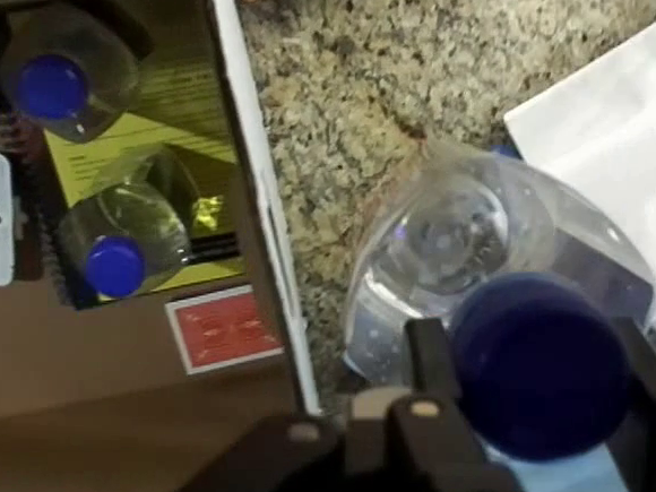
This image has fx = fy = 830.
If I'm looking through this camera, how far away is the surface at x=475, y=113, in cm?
Roughly 66.2 centimeters.

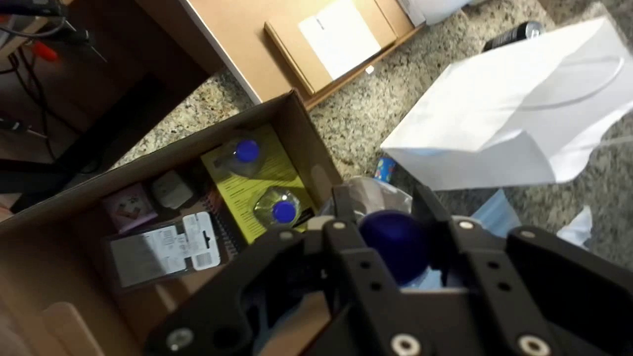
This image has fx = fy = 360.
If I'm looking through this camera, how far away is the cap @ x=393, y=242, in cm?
Roughly 13.9 centimeters.

